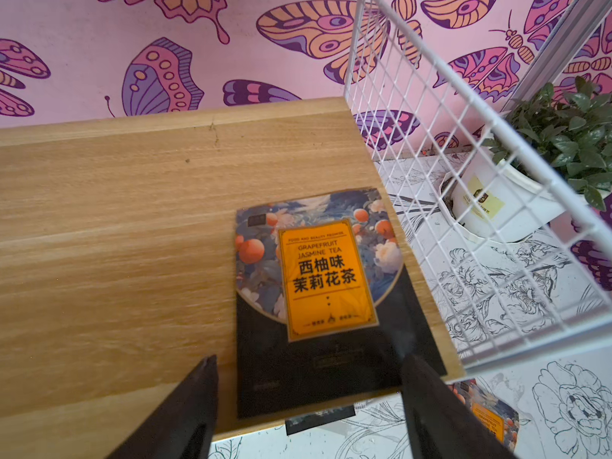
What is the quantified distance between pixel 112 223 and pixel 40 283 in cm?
3.7

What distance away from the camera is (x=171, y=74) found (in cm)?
37.6

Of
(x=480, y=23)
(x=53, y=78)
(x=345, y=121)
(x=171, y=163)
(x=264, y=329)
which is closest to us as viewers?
(x=264, y=329)

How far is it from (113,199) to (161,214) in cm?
3.2

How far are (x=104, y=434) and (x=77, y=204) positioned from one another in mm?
112

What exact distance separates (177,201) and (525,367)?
450 mm

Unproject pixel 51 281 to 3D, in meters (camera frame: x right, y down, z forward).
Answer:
(-0.118, 0.022, 0.122)

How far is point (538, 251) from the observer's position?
430mm

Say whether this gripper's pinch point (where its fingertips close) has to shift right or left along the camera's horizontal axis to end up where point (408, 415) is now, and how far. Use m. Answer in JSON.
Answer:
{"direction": "right", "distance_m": 0.035}

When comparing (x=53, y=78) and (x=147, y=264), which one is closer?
(x=147, y=264)

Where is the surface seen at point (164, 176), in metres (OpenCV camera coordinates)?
(-0.086, -0.030, 0.157)

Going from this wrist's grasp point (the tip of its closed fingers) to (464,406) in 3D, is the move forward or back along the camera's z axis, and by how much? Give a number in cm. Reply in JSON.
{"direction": "back", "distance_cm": 2.6}

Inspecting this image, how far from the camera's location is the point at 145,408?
96 millimetres

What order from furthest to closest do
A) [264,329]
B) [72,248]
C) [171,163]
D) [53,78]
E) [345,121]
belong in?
[53,78]
[345,121]
[171,163]
[72,248]
[264,329]

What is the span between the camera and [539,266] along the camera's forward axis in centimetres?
41.5

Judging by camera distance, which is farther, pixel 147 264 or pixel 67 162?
pixel 67 162

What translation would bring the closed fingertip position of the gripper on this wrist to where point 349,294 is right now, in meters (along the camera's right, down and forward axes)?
(0.017, -0.022, 0.018)

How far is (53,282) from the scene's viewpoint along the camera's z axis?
12.2cm

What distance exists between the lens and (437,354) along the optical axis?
0.102 meters

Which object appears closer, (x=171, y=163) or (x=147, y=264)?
(x=147, y=264)

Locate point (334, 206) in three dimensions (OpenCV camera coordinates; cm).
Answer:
(1.6, -1.2, 14.2)

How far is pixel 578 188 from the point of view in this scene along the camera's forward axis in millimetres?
283

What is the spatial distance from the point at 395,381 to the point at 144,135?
0.200m

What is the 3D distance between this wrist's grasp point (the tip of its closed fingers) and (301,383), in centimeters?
0.6

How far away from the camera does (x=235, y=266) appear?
0.409ft

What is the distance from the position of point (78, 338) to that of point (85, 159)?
11.1 centimetres

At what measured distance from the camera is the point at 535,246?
436mm
